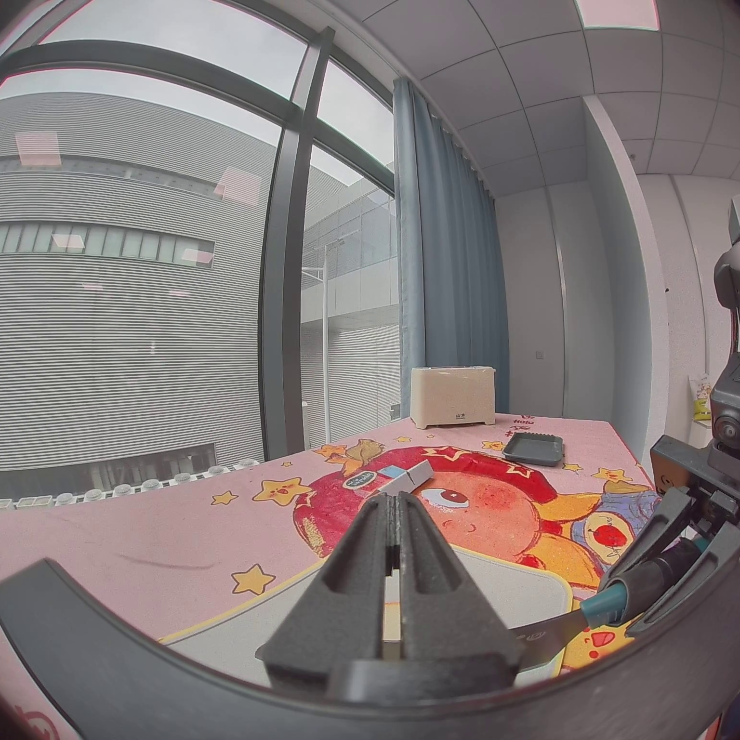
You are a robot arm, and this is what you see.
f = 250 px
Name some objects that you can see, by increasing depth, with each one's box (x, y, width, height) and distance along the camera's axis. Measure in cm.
small white box: [377, 472, 38, 24], 31.7 cm
small white box: [408, 461, 26, 28], 35.3 cm
black tray: [502, 432, 61, 34], 43.4 cm
small white box: [410, 367, 85, 62], 65.7 cm
blue curtain: [394, 79, 115, 337], 117.6 cm

